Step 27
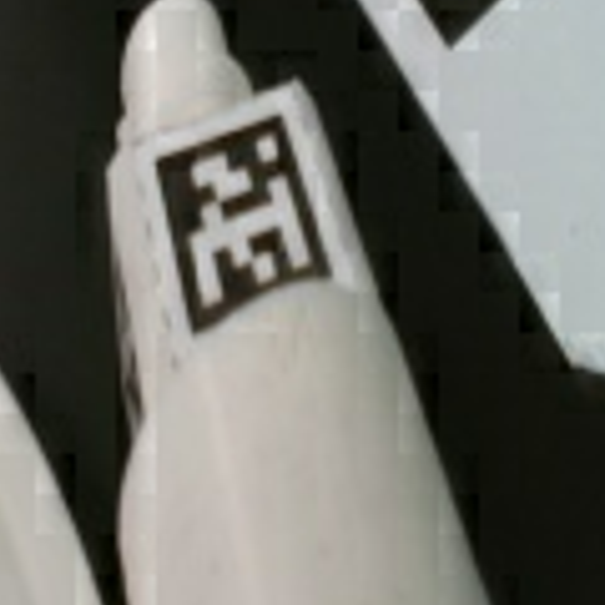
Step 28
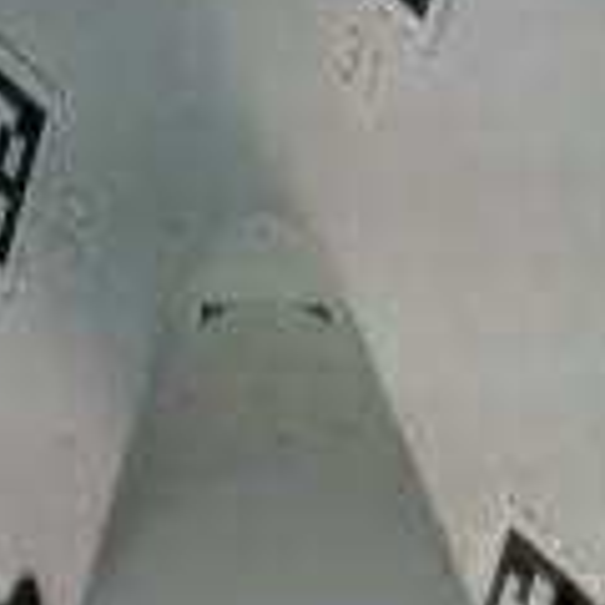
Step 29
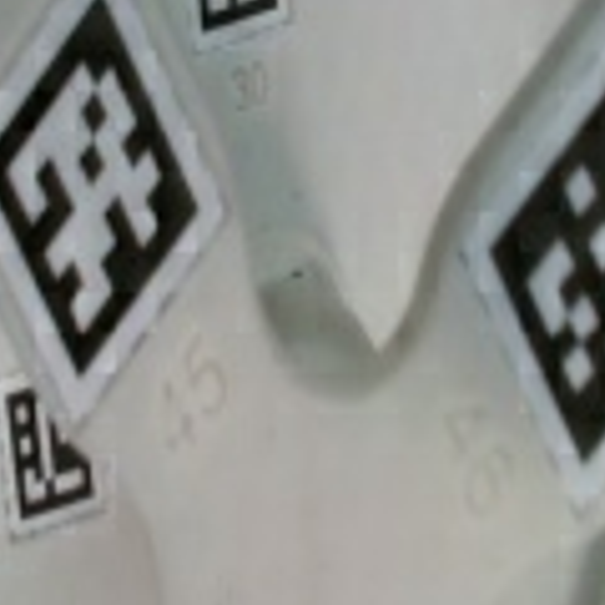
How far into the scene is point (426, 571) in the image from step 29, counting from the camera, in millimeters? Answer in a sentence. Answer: The depth of point (426, 571) in the image from step 29 is 103 millimetres.
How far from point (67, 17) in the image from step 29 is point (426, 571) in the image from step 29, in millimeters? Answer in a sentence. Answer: As the crow flies, point (426, 571) in the image from step 29 to point (67, 17) in the image from step 29 is 60 millimetres.
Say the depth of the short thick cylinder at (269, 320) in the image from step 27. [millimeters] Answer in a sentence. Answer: Along the camera's viewing axis, the short thick cylinder at (269, 320) in the image from step 27 is 99 millimetres out.
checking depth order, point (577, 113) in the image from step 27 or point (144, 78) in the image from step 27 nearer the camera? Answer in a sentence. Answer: Between point (577, 113) in the image from step 27 and point (144, 78) in the image from step 27, the one closer to the camera is point (144, 78) in the image from step 27.
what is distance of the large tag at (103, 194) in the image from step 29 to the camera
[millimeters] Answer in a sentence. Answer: The large tag at (103, 194) in the image from step 29 appears at a camera distance of 98 millimetres.
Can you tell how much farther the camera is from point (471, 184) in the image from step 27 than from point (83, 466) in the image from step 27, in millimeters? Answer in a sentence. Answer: Point (471, 184) in the image from step 27 is farther from the camera than point (83, 466) in the image from step 27 by 32 millimetres.
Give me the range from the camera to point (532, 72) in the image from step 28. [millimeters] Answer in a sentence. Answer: Point (532, 72) in the image from step 28 lies at roughly 163 millimetres from the camera.
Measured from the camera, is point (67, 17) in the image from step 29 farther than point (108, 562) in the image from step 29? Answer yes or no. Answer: no
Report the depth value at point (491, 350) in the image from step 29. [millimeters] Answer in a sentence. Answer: Seen from the camera, point (491, 350) in the image from step 29 lies at a depth of 102 millimetres.
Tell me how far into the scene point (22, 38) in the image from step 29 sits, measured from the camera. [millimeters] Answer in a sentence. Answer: Point (22, 38) in the image from step 29 lies at roughly 96 millimetres from the camera.
